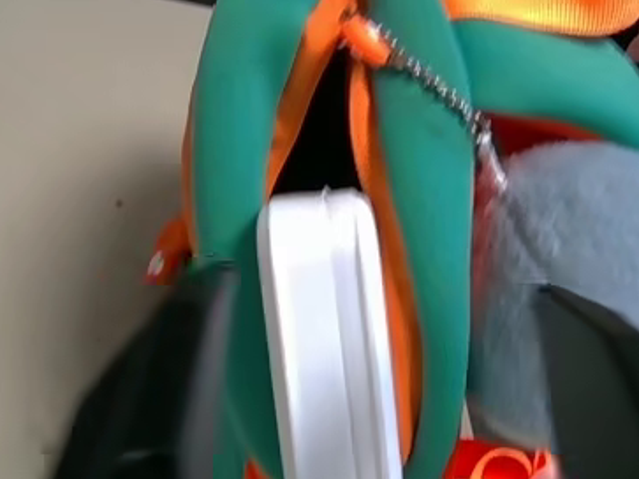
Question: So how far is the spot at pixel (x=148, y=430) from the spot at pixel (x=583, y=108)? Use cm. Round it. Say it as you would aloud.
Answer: fifteen centimetres

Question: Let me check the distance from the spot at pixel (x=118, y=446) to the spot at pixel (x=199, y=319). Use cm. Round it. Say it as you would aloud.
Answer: three centimetres

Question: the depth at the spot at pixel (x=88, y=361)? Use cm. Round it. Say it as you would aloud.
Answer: thirty-seven centimetres

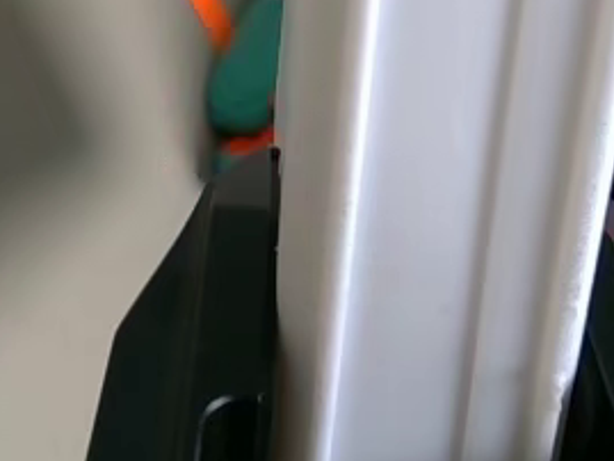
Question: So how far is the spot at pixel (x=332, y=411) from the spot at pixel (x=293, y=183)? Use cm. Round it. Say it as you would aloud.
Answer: two centimetres

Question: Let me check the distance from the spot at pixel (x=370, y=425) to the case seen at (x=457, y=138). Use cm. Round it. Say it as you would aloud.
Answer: three centimetres

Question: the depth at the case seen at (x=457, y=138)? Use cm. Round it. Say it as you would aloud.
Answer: eight centimetres

